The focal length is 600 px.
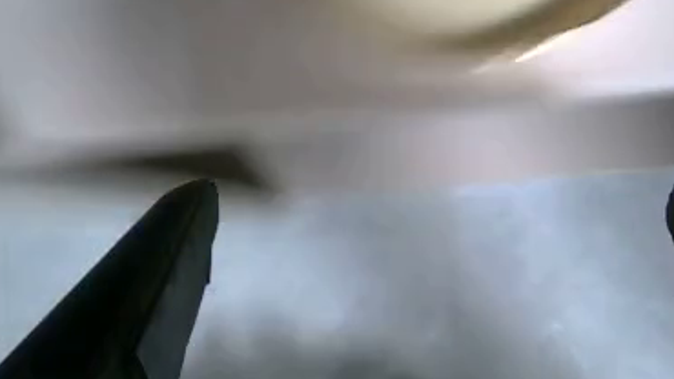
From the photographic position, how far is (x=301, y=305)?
0.676m

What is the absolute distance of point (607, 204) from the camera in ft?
1.932

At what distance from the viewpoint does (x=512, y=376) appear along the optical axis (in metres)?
0.608

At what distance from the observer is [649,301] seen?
0.573 meters

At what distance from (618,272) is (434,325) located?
7.90 inches

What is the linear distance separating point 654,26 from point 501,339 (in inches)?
18.77

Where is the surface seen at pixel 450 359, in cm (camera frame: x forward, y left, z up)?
(62.7, -12.2, -18.5)

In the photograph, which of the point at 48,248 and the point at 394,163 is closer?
the point at 394,163

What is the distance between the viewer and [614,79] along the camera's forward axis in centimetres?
19.9

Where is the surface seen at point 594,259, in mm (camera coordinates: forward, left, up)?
(590, -266, -73)

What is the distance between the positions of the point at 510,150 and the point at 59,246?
57.1 centimetres

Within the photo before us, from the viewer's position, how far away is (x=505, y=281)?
0.615 metres

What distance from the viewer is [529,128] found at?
0.510m

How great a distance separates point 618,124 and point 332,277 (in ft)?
1.119

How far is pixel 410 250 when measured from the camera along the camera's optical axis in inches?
25.36

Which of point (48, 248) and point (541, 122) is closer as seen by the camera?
point (541, 122)

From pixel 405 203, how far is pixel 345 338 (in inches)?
6.48

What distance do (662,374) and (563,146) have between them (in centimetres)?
27.2

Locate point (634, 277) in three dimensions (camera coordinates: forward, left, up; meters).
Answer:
(0.578, -0.305, -0.091)

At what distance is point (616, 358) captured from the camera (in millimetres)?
579

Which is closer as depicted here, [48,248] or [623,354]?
[623,354]
